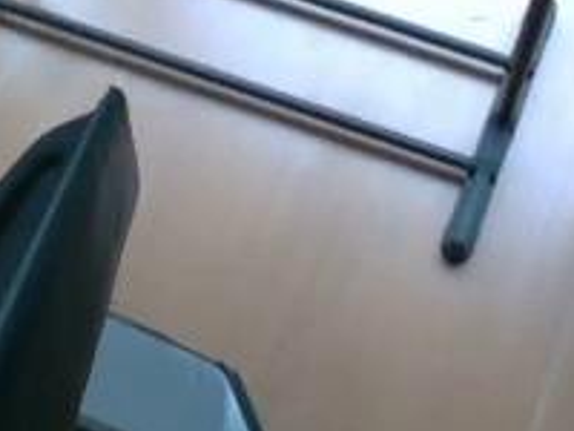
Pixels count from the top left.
Operator: I'd like to know which is nearer the camera: the spot at pixel (50, 271) or the spot at pixel (173, 314).
[A] the spot at pixel (173, 314)
[B] the spot at pixel (50, 271)
Robot: B
Operator: delta depth the spot at pixel (431, 328) vs the spot at pixel (24, 265)?
[A] 100.2 centimeters
[B] 150.4 centimeters
Robot: A
